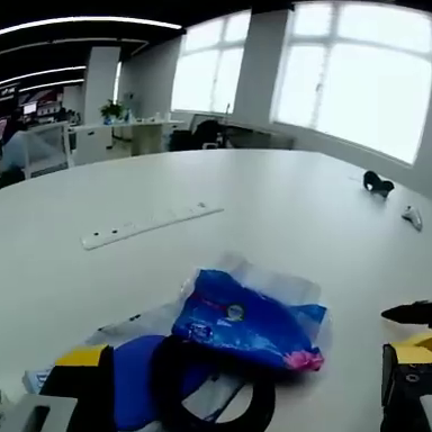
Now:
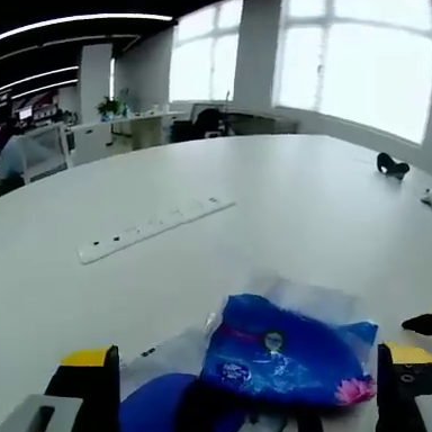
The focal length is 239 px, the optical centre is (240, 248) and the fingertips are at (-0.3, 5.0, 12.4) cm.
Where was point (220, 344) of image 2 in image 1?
[192, 308]
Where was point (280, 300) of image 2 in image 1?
[243, 279]
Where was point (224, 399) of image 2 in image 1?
[190, 355]
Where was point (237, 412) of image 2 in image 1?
[201, 367]
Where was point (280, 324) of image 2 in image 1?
[242, 299]
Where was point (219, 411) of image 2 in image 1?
[186, 364]
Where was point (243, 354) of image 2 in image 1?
[209, 319]
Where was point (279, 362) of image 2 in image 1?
[239, 328]
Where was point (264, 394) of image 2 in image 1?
[224, 349]
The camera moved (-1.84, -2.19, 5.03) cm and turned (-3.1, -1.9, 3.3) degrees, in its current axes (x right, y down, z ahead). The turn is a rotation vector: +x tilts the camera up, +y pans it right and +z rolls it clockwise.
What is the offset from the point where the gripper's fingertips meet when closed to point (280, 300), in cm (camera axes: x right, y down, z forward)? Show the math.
In image 1: (243, 279)
Lens distortion: small
Corrected for the turn = (243, 279) rotated by (3.1, 1.9, -3.3) degrees = (252, 266)
Parallax in y = 266 - 300 = -34 px
Pixels from centre = 266 - 248 = 18 px
Depth = (focal length · move down - pixels from centre · move ahead) / parallax = (239 · (-2.19) - 18 · 5.03) / (-34) = (-523.41 - 90.54) / (-34) = -613.95 / (-34) = 18.1 cm
Right of the camera ≈ 3.1 cm
Down from the camera ≈ 4.1 cm
From the fingertips = (right, down, depth) - fingertips = (3.1, 4.1, 18.1) - (-0.3, 5.0, 12.4) = (3.4, -0.9, 5.7) cm
Would the fingertips close on that exact spot? no
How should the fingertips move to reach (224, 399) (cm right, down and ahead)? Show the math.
In image 1: (190, 355)
Lens distortion: too large to triangulate
Depth ≈ 14.6 cm
Right of the camera ≈ -1.2 cm
Down from the camera ≈ 10.9 cm
From the fingertips = (right, down, depth) - fingertips = (-1.2, 10.9, 14.6) - (-0.3, 5.0, 12.4) = (-0.9, 5.9, 2.2) cm
Would the fingertips close on that exact spot? no
